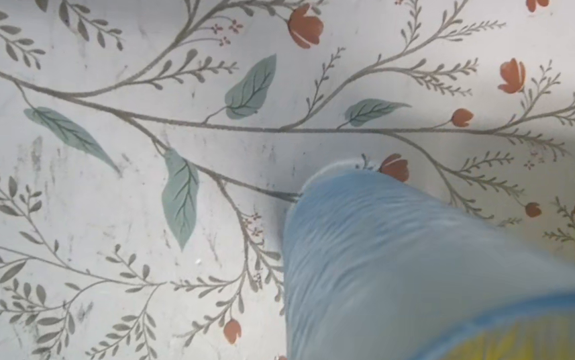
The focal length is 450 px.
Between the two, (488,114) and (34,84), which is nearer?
(34,84)

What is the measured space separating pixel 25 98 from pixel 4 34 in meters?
0.02

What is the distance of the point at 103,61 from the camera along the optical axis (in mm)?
187

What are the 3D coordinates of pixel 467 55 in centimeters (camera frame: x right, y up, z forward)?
(8.7, 5.6, 21.2)

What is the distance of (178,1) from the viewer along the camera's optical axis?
18.9 cm

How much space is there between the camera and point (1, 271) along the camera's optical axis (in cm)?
19.0

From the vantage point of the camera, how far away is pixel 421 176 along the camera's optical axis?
215mm

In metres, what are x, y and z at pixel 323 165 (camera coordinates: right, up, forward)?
(0.017, 0.006, 0.207)

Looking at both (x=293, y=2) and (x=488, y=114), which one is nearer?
(x=293, y=2)

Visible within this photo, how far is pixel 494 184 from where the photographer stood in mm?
223

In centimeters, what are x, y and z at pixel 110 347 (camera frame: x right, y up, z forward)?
(-7.6, -6.8, 20.1)

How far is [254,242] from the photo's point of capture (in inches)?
8.10

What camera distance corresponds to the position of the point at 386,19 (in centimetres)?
20.4

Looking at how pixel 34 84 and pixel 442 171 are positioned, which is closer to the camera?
pixel 34 84

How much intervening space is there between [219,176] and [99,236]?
2.15 inches

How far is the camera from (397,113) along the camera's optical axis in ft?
0.69

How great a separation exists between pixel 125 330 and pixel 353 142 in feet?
0.42

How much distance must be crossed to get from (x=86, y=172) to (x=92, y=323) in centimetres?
6.1

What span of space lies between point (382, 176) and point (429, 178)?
26mm

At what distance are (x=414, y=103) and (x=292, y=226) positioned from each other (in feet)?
0.26

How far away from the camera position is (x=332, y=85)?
0.667 ft
